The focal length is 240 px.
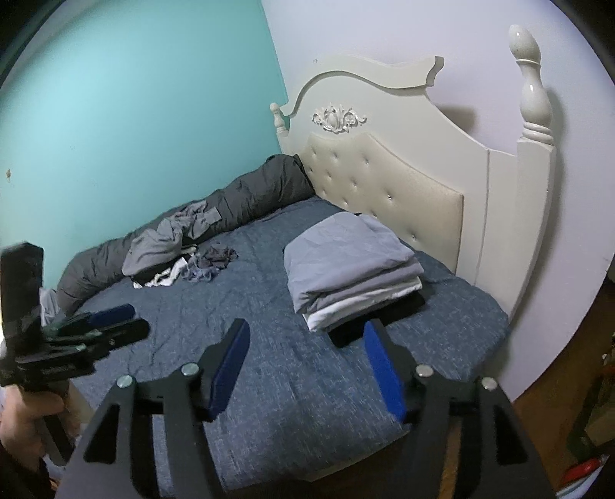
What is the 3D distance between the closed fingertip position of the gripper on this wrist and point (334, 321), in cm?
32.1

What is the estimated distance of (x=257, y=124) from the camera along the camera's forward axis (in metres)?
1.29

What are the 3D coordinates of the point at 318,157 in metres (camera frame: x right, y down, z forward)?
(0.050, -0.471, 0.990)

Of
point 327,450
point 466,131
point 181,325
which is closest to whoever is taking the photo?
point 327,450

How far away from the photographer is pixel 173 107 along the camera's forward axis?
3.393 ft

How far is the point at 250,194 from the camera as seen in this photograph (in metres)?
1.13

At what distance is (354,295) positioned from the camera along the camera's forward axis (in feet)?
1.39

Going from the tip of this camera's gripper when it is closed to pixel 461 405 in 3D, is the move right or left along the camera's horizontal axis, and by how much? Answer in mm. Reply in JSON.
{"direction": "right", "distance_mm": 60}

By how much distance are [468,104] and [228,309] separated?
0.86 meters

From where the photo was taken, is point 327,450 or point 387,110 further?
point 387,110

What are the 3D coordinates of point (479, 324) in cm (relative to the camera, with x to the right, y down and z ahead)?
(35.0, 12.9, 37.3)

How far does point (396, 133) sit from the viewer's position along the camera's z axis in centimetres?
51.8

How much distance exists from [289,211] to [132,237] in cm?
96.1

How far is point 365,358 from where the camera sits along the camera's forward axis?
1.415 ft

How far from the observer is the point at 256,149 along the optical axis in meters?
1.37

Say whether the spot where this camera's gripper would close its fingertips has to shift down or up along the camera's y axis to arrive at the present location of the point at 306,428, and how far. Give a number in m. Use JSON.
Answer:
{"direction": "down", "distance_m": 0.258}

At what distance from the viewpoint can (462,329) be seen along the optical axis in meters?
0.39

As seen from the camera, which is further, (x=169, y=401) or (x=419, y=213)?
(x=419, y=213)

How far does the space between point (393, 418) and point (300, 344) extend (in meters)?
0.27

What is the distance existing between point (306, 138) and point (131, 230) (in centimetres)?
125.7

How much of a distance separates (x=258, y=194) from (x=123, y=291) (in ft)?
2.87

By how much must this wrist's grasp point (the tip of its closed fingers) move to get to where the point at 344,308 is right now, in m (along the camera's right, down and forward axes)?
(0.067, 0.049, 0.294)

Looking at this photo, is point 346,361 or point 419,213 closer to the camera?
point 346,361

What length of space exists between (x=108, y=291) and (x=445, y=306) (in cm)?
151.4

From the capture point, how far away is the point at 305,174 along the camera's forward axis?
1207 millimetres

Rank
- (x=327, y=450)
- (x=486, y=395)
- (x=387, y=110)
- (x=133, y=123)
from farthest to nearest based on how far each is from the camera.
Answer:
(x=133, y=123)
(x=387, y=110)
(x=327, y=450)
(x=486, y=395)

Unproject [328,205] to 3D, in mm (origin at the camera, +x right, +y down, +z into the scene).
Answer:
(102, -263, 1076)
